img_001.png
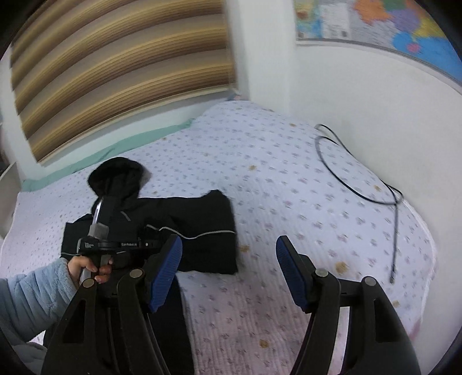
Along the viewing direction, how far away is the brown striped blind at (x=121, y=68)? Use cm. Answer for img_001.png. About 58.2 cm.
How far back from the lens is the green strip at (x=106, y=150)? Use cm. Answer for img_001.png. About 84.0 cm.
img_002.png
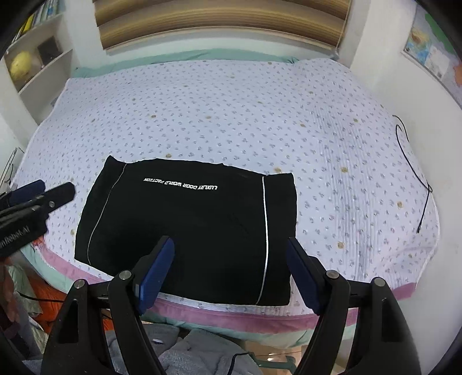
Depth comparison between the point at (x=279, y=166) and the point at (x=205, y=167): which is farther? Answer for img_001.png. The point at (x=205, y=167).
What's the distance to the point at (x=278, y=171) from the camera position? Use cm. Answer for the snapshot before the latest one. About 42.6 cm.
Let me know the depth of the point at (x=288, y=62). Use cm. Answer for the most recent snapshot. About 77.6 cm.
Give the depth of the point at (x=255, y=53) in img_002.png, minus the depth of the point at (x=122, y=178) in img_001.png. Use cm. 12.4 cm.
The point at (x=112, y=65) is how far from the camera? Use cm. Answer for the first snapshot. About 54.6 cm.
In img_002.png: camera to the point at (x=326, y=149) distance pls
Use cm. About 50.9 cm.
